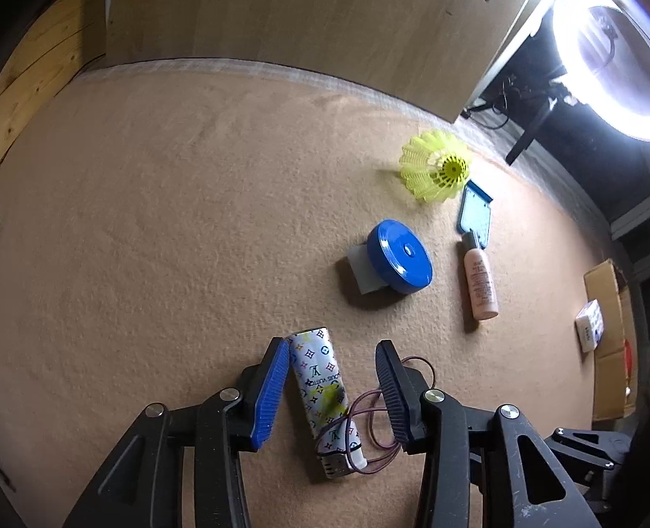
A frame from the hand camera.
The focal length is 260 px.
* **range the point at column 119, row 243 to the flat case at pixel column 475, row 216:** 11.6 inches
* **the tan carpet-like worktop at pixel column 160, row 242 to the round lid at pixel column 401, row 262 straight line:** 5.8 inches
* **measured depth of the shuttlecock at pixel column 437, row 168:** 7.5 inches
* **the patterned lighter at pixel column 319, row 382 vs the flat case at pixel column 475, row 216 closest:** the patterned lighter
